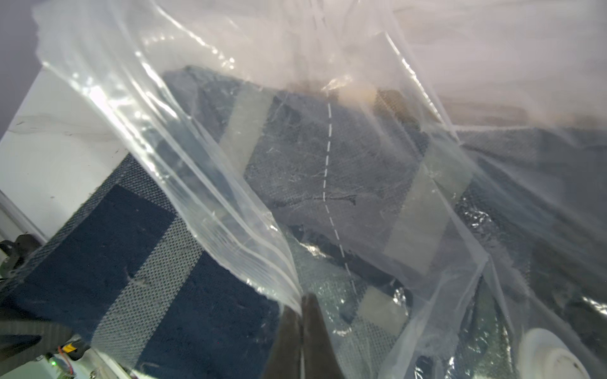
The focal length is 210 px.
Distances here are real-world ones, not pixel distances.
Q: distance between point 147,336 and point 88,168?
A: 300 mm or so.
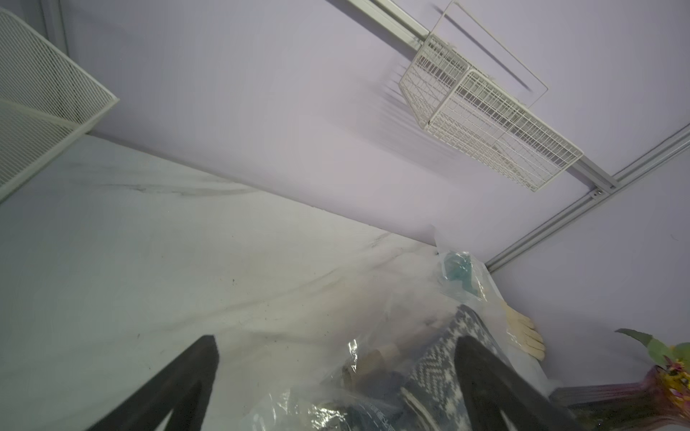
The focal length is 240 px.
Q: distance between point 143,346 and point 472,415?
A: 362 mm or so.
